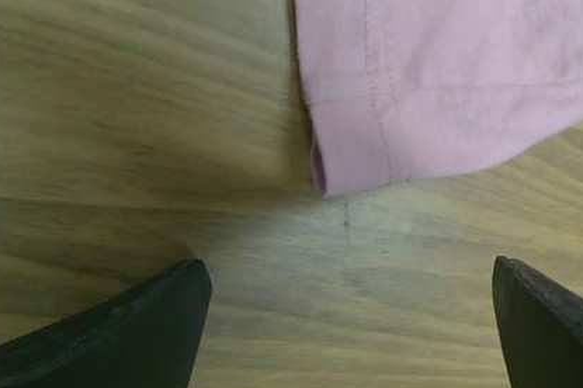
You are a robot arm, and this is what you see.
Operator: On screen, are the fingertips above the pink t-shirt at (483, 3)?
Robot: no
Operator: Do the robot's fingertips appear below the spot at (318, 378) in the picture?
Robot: no
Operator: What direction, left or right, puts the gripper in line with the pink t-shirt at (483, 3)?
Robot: right
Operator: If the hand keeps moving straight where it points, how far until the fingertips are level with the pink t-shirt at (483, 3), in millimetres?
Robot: 63
